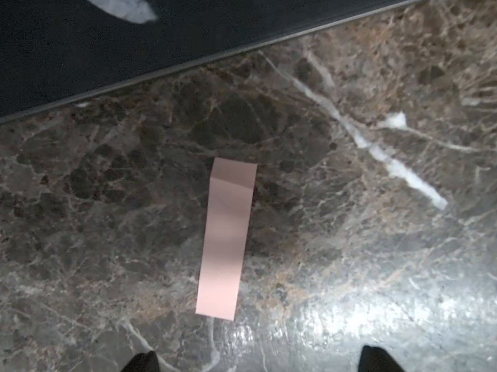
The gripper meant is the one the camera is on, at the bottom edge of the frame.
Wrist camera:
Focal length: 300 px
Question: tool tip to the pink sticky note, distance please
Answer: about 5.5 cm

